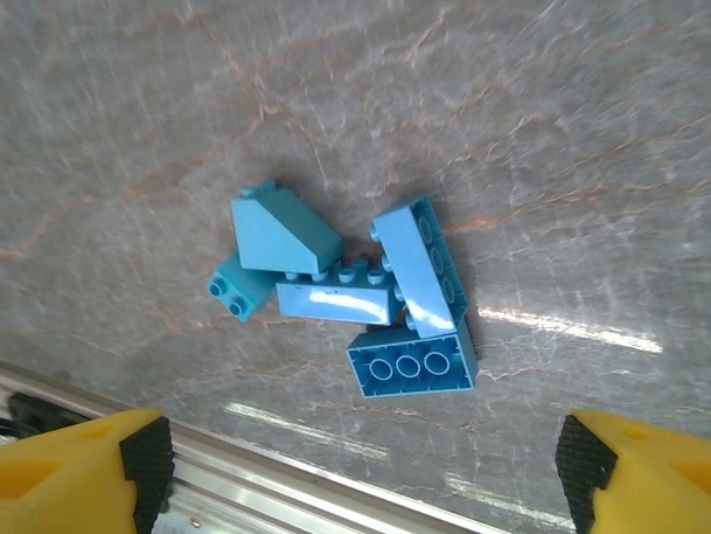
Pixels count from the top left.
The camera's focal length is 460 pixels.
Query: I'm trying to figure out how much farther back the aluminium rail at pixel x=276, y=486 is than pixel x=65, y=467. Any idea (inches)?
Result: 11.3 inches
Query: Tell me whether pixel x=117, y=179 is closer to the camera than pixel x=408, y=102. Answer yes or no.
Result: No
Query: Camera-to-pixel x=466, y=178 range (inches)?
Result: 8.6 inches
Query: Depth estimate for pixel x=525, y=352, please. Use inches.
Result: 9.3 inches
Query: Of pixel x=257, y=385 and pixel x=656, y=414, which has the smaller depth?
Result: Pixel x=656, y=414
